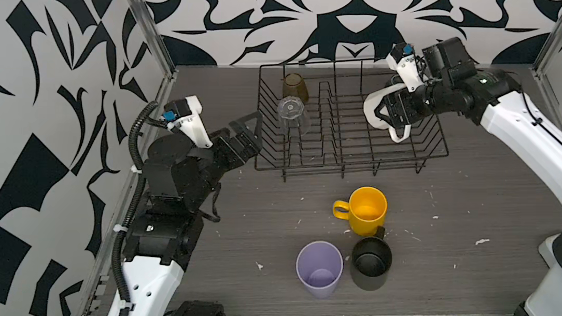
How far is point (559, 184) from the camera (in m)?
0.497
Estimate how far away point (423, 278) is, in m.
0.840
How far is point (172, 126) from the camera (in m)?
0.601
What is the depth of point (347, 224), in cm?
89.2
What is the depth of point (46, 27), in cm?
76.4
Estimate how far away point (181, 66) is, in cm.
127.4
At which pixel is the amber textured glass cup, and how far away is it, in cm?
(294, 86), 105.8 cm
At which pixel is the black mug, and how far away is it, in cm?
(371, 258), 85.4 cm
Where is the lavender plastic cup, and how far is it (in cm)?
(320, 263), 73.5 cm
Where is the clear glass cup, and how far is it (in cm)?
(292, 110), 98.5 cm
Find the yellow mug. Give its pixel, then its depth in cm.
(365, 209), 91.8 cm
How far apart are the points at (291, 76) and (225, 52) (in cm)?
29.4
